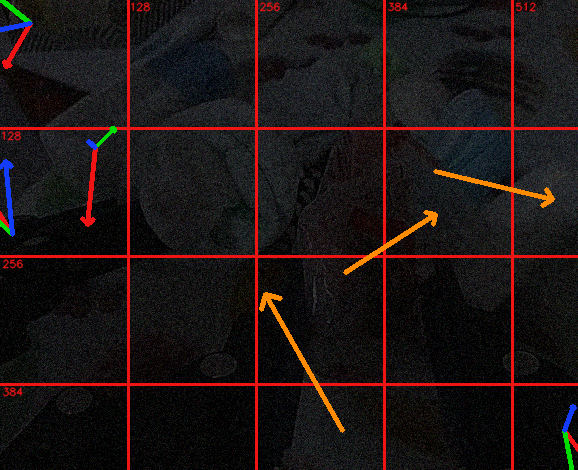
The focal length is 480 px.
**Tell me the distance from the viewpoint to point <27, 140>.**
108.5 centimetres.

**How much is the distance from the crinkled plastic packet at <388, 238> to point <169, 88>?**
26.7 centimetres.

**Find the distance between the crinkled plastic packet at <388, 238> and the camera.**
9.6 centimetres.

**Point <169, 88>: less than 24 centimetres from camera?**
Nope.

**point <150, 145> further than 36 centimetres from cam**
Nope.

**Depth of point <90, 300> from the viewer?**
29.7 centimetres.

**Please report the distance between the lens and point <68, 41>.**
58.6 centimetres.

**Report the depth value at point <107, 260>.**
14.1 centimetres.

